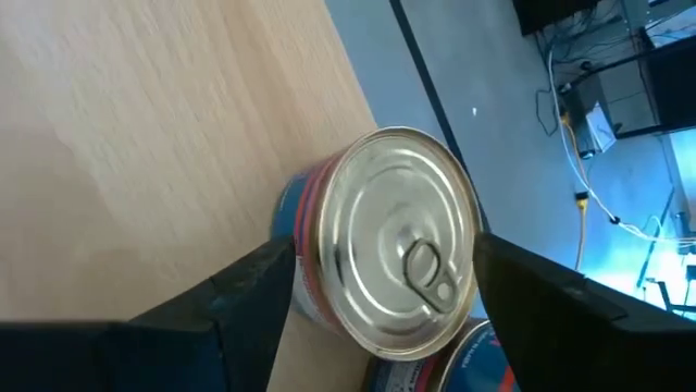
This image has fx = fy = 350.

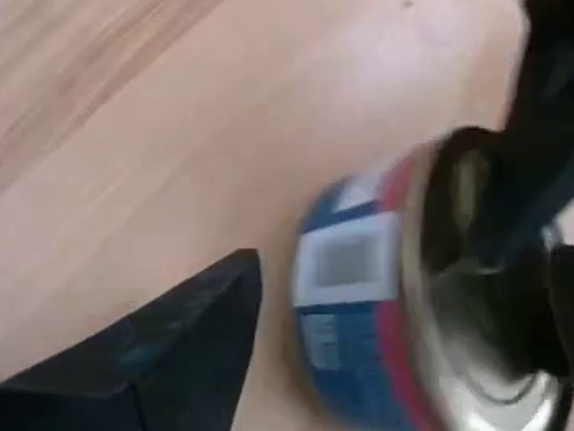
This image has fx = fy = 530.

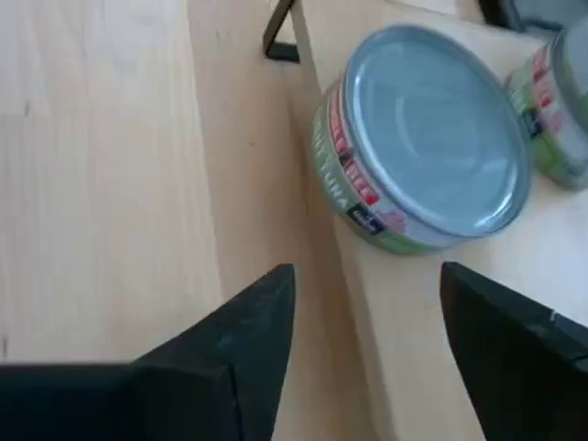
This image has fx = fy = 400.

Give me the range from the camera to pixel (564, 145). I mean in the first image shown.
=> I'd say 2166 millimetres.
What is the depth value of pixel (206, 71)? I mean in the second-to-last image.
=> Close to 154 millimetres.
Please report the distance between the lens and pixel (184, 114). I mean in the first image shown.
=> Estimated at 131 millimetres.
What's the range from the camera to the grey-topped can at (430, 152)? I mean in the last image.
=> It's 134 millimetres away.
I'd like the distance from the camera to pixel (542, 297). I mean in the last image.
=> It's about 178 millimetres away.
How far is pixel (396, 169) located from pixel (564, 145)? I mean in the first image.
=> They're about 2444 millimetres apart.
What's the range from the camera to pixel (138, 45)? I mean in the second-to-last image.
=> I'd say 144 millimetres.
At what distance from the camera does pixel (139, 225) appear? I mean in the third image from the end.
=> Depth: 118 millimetres.
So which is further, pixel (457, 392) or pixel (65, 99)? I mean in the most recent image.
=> Pixel (65, 99), it's more distant.
